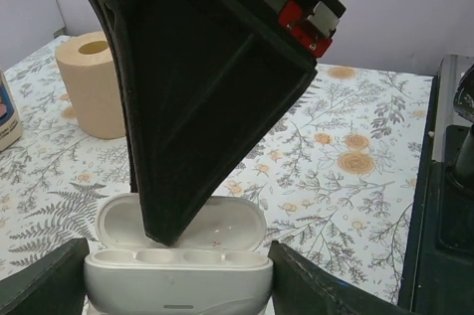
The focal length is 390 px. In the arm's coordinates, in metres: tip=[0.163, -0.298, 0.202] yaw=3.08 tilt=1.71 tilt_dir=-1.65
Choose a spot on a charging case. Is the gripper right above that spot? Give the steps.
Charging case: at (177, 284)
Going straight down, the gripper lands at: (179, 250)
Gap right in the image ~ 0.000 m
Gap up in the image ~ -0.021 m
Image right, in the arm's axes = (cos(yaw), sin(yaw)) = (cos(3.08), sin(3.08)) = (-0.998, 0.062)
Image up, in the arm's axes = (-sin(yaw), cos(yaw)) = (-0.062, -0.998)
Move = gap right * image right + gap up * image up = 0.000 * (-0.998, 0.062) + (-0.021) * (-0.062, -0.998) = (0.001, 0.021) m
Goal = tip + move = (0.163, -0.298) + (0.001, 0.021) = (0.164, -0.277) m
Distance to move = sqrt(0.001**2 + 0.021**2) = 0.021 m
Lined up (within 0.02 m)? 0.021 >= 0.02, so no
